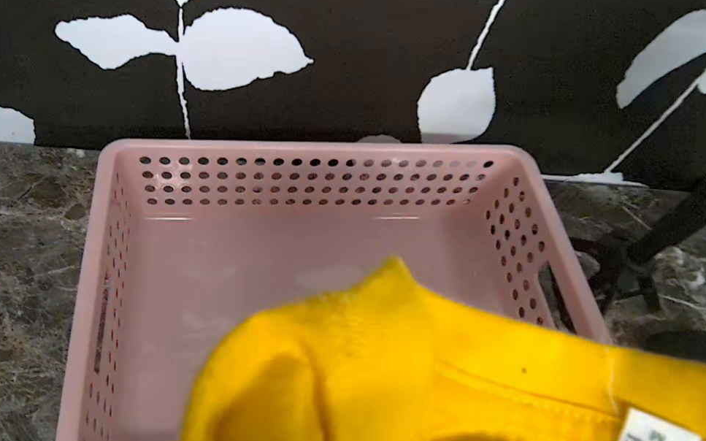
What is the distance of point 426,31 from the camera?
0.400 meters

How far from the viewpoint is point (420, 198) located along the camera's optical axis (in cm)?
45.9

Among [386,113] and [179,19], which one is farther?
[386,113]

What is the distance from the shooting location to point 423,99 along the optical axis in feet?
1.490

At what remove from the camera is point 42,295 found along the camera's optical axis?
350 mm

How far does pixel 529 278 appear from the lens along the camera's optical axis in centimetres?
41.4

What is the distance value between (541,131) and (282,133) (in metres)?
0.247

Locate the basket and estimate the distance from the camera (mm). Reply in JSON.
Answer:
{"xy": [115, 186], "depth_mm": 335}

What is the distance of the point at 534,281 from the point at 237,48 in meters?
0.291

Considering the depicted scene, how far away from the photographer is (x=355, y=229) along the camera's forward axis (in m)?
0.454

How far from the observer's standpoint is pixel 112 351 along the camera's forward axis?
308 millimetres

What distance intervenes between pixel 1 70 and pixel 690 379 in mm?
468

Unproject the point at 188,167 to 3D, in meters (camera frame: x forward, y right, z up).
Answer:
(0.379, -0.133, 0.039)

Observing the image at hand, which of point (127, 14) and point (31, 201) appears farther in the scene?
point (31, 201)

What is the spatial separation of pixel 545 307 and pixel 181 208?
0.304 meters

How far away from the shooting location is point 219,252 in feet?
1.338

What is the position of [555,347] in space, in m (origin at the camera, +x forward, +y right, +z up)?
(0.132, 0.050, -0.030)

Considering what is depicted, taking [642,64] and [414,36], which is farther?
[642,64]
